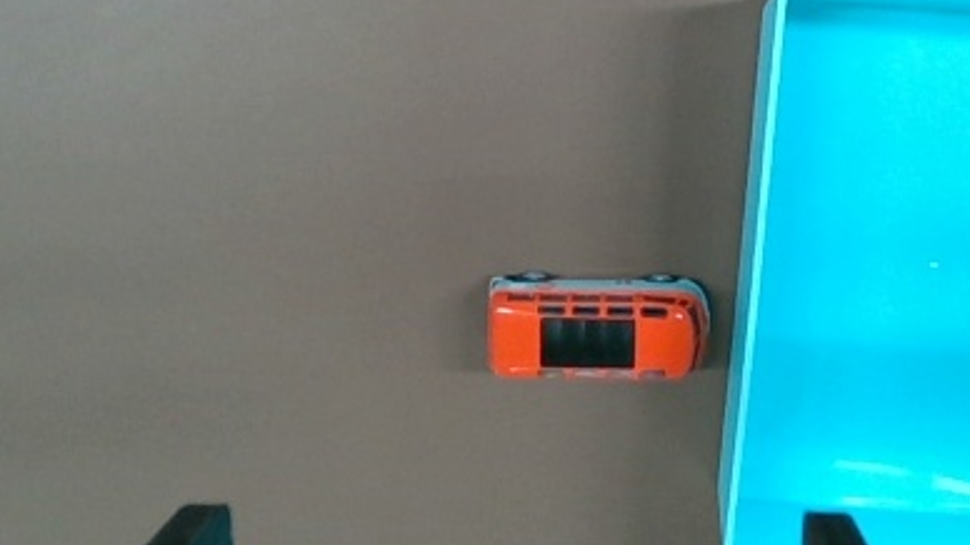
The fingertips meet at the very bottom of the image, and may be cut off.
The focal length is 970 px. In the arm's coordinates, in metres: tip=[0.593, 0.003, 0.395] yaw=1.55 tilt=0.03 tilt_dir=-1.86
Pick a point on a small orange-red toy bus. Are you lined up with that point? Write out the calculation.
Small orange-red toy bus: at (551, 326)
Going straight down, the gripper lands at: (583, 209)
Offset right in the picture ≈ -0.016 m
Offset up in the picture ≈ -0.054 m
Picture right, in the arm's axes = (cos(yaw), sin(yaw)) = (cos(1.55), sin(1.55)) = (0.021, 1.000)
Picture up, in the arm's axes = (-sin(yaw), cos(yaw)) = (-1.000, 0.021)
Move = offset right × picture right + offset up × picture up = -0.016 × (0.021, 1.000) + (-0.054) × (-1.000, 0.021) = (0.054, -0.017) m
New position = tip + move = (0.593, 0.003) + (0.054, -0.017) = (0.647, -0.014) m
Length of the move = √(0.054² + (-0.017)²) = 0.057 m
Lined up (within 0.02 m)? 0.057 ≥ 0.02, so no
